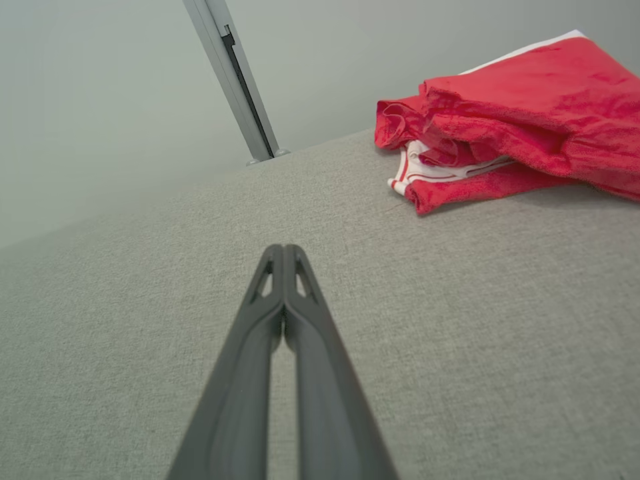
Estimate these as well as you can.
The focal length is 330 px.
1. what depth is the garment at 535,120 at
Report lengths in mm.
Around 219 mm.
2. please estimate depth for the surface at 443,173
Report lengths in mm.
Around 276 mm.
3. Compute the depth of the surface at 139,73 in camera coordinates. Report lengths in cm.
Around 59.3 cm.
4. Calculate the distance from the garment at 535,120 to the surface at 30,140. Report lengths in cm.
Around 90.9 cm.
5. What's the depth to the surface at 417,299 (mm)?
Around 206 mm.
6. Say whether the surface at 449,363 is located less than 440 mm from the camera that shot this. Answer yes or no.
Yes.
